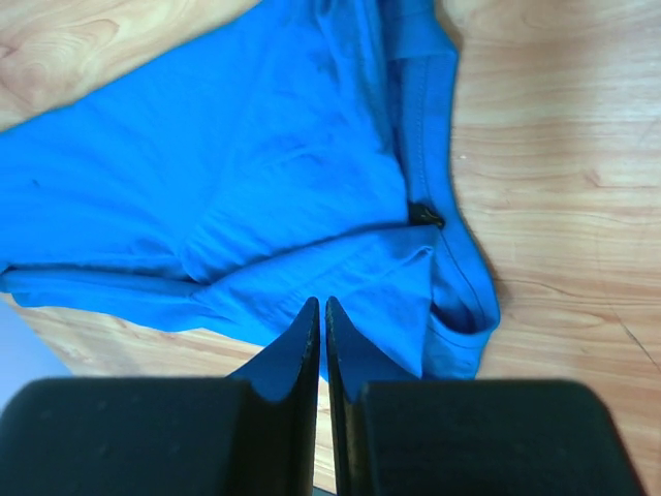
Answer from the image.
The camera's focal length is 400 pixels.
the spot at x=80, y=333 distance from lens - 589 millimeters
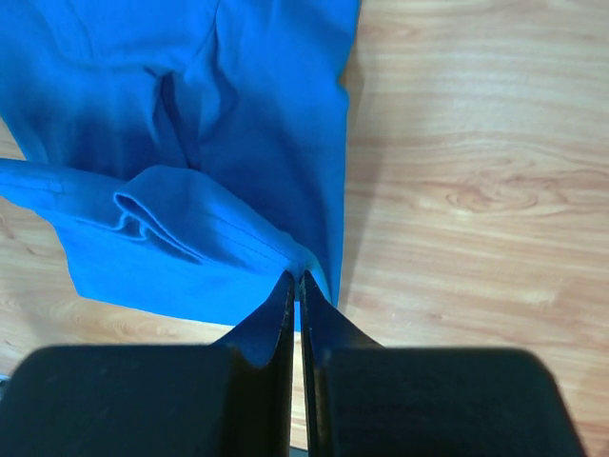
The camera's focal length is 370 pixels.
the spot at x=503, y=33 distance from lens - 158 millimeters
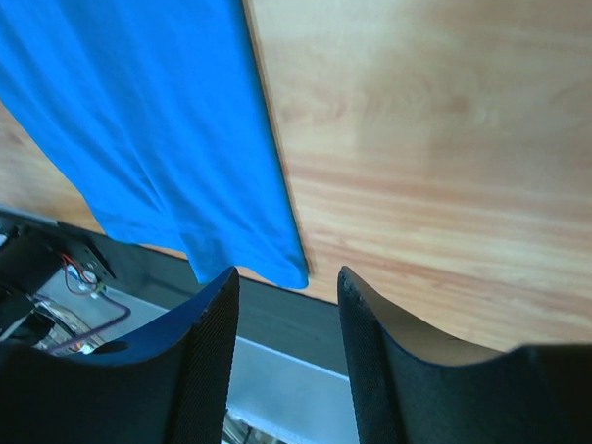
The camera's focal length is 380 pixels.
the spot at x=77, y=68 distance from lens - 215 millimeters
